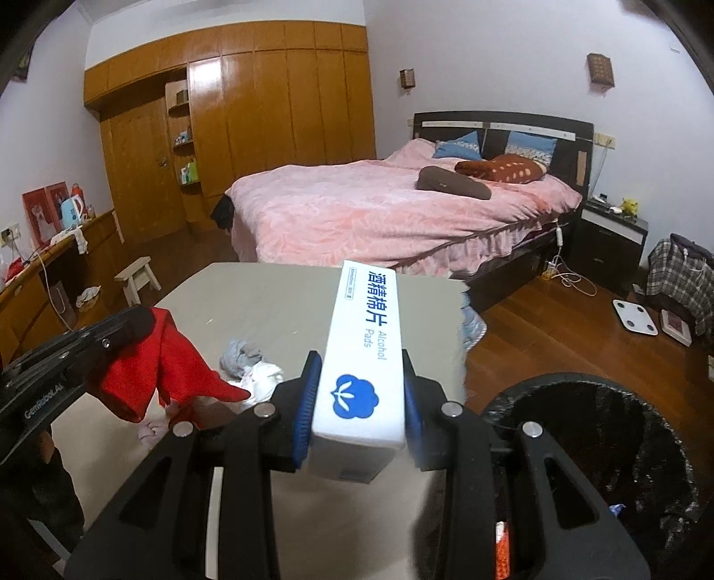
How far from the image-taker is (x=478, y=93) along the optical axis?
178.2 cm

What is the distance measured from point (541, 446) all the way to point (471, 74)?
2802 millimetres

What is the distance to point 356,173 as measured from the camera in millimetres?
1557

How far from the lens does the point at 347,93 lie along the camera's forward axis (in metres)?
2.79

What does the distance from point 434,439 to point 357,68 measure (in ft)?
12.86

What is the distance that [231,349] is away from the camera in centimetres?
29.0

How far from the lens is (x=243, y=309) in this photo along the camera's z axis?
1.407 feet

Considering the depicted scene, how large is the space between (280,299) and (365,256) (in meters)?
0.33

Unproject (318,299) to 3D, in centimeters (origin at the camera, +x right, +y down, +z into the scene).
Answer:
(-6.4, 1.0, 44.0)

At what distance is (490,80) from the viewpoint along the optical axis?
1.61 meters

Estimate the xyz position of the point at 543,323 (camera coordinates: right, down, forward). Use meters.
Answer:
(0.846, 0.139, 1.038)

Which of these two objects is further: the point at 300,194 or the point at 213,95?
the point at 213,95

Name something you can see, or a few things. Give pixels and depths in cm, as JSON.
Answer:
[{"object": "crumpled white cloth", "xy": [266, 377], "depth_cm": 25.9}, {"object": "reddish-brown wooden plank floor", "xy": [549, 339], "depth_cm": 94.8}]

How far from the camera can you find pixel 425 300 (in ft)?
1.39

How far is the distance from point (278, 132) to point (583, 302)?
3.25m

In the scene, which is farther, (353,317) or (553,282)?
(553,282)

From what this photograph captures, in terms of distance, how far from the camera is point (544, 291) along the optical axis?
4.076 ft

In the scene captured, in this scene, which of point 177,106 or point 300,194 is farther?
point 177,106
